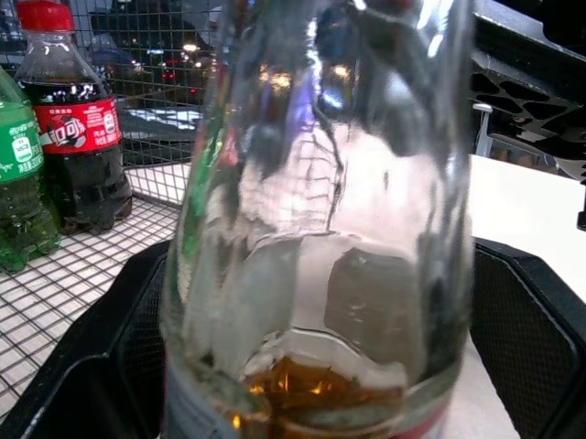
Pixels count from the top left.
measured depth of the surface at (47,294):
22 cm
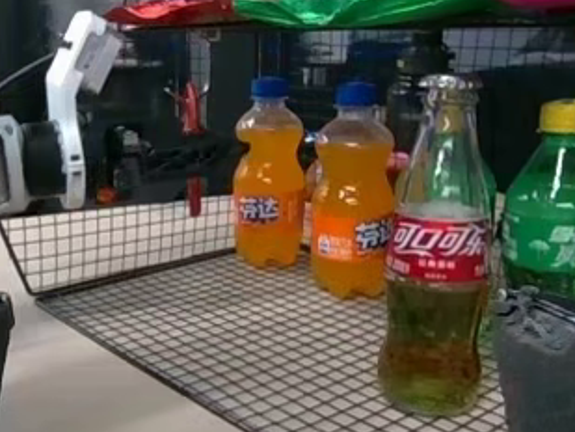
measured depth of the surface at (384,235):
54 cm
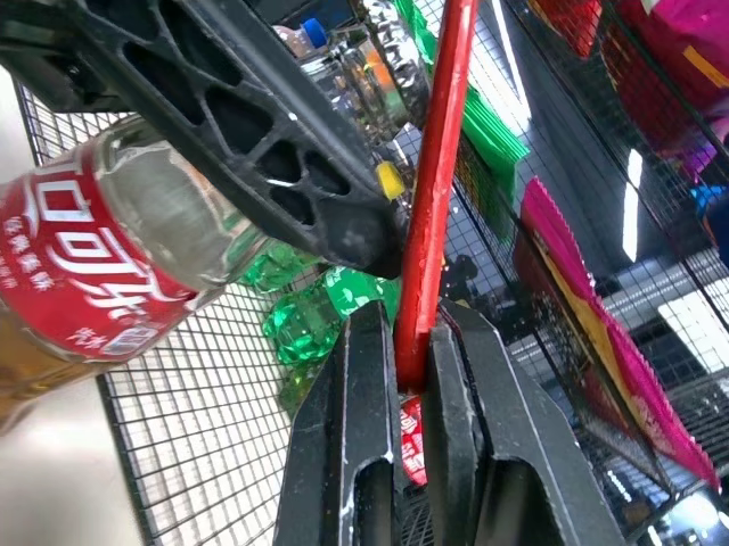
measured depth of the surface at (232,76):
8 cm
